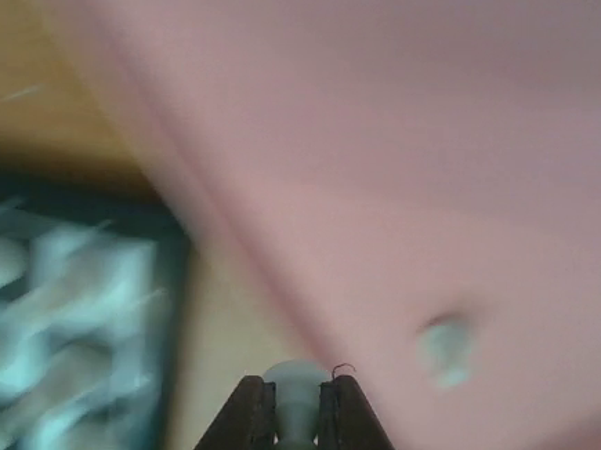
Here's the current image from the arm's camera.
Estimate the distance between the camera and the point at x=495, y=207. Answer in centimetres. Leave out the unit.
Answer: 17
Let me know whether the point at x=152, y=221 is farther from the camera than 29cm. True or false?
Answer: false
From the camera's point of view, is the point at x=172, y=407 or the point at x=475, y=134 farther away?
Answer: point at x=172, y=407
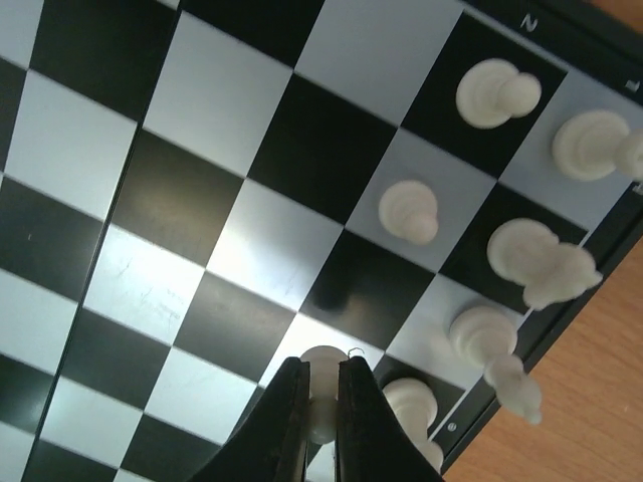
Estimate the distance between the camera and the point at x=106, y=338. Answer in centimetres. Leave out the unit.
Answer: 13
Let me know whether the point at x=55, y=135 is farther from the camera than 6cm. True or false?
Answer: true
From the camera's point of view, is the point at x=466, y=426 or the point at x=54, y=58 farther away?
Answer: point at x=466, y=426
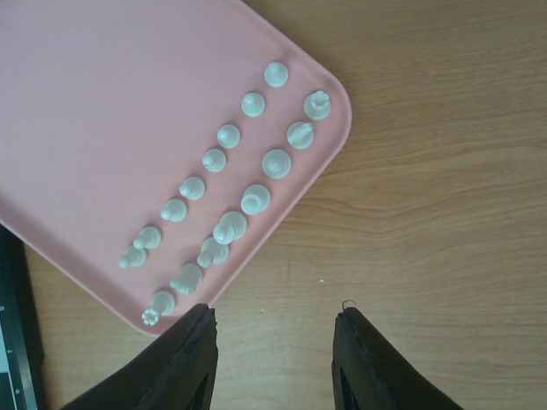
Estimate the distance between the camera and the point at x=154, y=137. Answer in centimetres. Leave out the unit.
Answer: 24
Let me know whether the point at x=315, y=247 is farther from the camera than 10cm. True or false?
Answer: true
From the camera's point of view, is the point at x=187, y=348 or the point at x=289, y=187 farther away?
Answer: point at x=289, y=187
